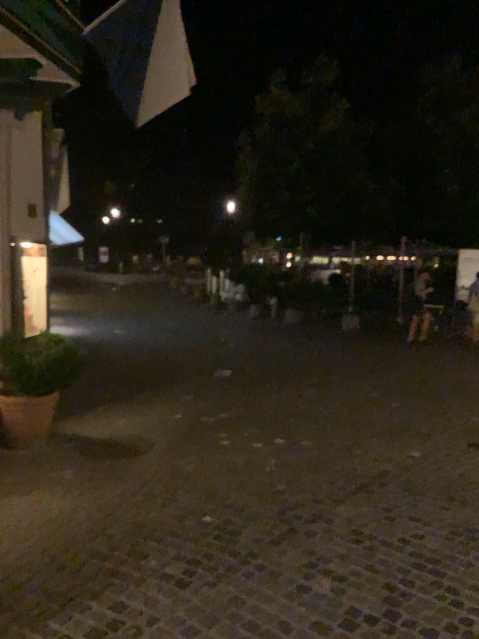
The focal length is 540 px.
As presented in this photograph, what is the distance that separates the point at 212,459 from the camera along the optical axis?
4.64 m

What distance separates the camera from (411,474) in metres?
4.41

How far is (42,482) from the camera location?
13.3 ft

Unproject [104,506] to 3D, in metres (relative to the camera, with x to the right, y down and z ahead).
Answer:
(-0.91, 1.32, 3.66)

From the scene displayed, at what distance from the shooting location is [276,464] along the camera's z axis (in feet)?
14.9

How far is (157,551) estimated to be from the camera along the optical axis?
121 inches

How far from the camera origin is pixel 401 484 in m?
4.19

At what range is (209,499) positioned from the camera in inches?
150

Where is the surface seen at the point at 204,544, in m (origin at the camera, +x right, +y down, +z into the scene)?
(-0.20, 1.36, 3.17)

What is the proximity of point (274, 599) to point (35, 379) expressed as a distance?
115 inches

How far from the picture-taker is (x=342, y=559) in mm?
3059

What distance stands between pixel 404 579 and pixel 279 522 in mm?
873

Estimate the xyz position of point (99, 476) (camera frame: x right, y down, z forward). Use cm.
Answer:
(-108, 128, 419)

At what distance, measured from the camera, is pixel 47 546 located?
3.11 meters
